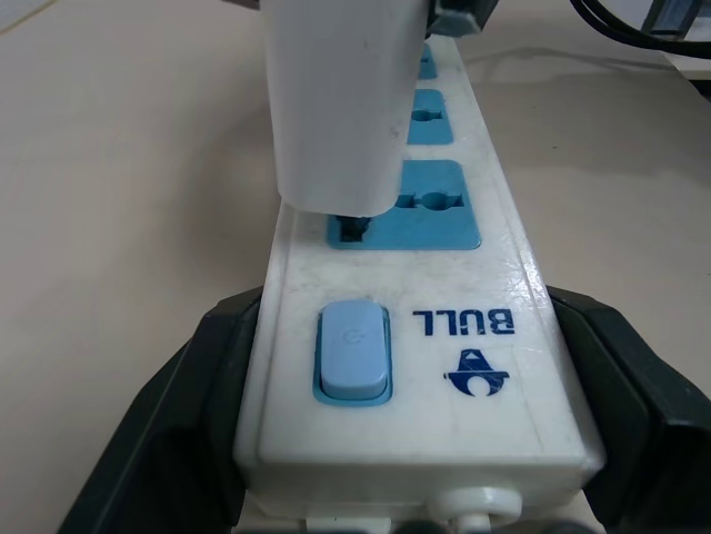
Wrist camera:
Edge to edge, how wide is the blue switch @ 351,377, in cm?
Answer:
1.2 cm
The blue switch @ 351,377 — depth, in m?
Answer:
0.069 m
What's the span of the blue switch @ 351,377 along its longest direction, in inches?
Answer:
0.7 in
